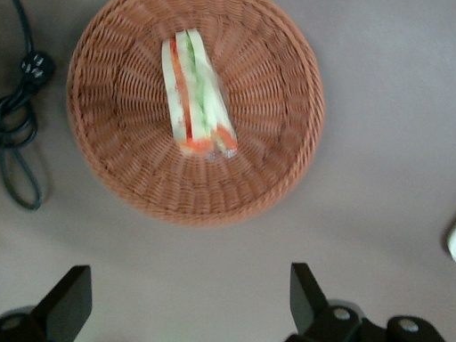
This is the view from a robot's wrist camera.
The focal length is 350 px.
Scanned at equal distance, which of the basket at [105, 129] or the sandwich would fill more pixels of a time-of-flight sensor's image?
the basket
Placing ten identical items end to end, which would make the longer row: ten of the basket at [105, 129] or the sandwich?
the basket
